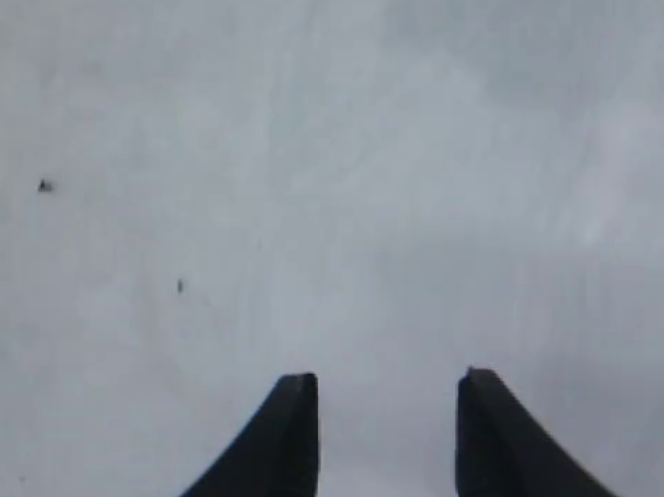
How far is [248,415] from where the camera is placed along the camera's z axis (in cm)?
30.5

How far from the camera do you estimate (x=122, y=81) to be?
0.277 m

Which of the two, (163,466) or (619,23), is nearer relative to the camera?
(619,23)

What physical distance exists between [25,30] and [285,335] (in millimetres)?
158

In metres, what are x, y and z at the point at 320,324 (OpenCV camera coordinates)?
(-0.005, 0.032, 0.297)

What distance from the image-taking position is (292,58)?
273mm

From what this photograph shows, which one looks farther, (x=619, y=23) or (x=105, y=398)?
(x=105, y=398)

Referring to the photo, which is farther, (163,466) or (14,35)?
(163,466)

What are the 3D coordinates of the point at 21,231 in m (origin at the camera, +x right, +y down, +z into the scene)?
(-0.124, -0.007, 0.289)

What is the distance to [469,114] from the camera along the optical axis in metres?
0.277

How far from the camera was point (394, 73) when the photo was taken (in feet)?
0.899

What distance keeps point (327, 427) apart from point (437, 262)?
87 millimetres

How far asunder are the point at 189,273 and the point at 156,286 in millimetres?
15

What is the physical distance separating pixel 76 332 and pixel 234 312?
0.065 m

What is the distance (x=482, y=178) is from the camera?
0.927 ft

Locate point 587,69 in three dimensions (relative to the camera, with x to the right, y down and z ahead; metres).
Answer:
(0.104, -0.073, 0.272)

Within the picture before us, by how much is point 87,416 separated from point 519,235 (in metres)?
0.198

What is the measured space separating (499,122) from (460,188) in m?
0.031

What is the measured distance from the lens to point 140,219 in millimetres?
288

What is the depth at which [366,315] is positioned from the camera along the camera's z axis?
0.970 ft

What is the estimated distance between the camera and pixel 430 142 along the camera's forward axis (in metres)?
0.280
